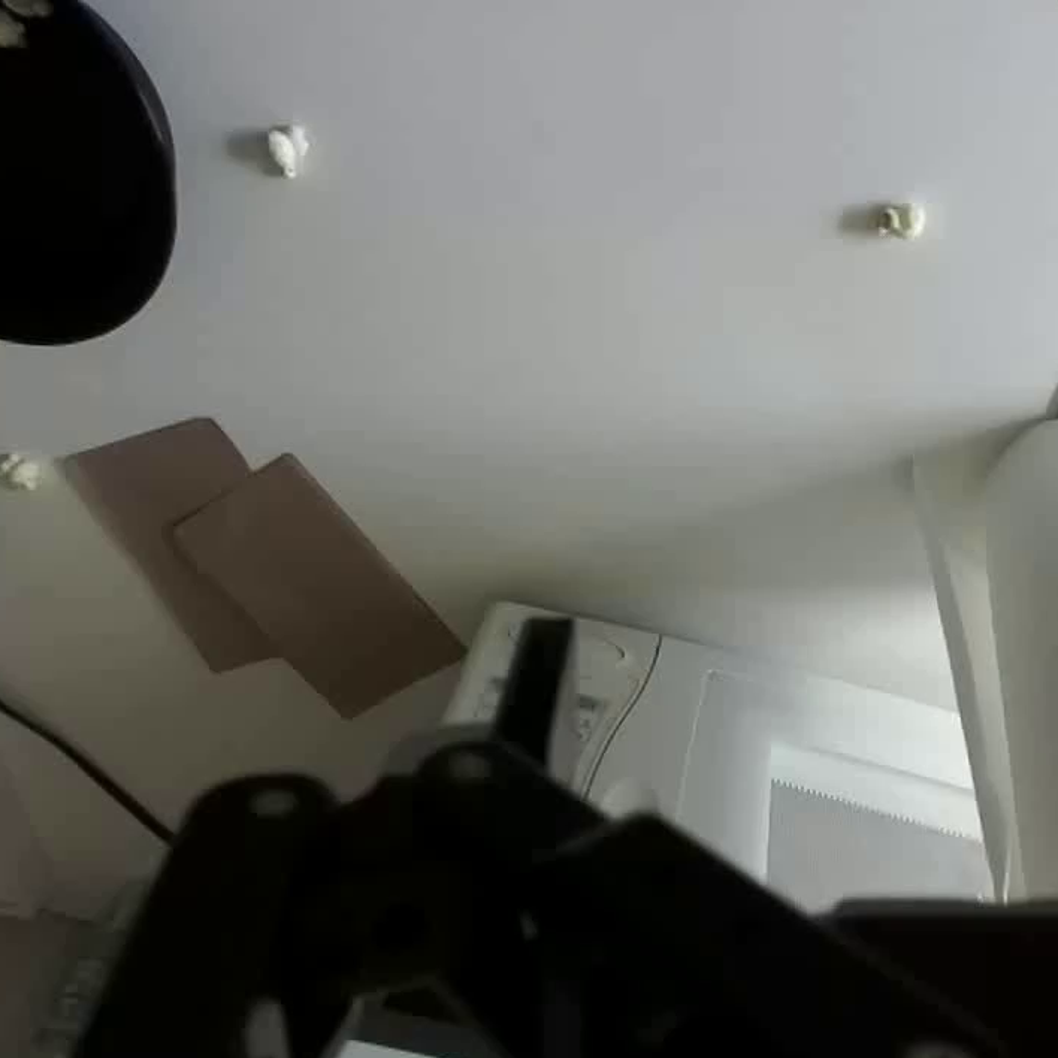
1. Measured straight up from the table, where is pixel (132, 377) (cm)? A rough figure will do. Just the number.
0
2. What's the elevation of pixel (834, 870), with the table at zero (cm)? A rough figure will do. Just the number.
14
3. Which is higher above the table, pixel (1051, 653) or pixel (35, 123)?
pixel (1051, 653)
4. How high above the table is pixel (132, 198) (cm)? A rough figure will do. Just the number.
2
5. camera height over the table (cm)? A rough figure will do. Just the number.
50
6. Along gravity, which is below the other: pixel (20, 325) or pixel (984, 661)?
pixel (20, 325)
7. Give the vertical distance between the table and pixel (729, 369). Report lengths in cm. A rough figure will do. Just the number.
0
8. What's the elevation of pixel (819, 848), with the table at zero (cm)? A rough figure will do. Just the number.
13
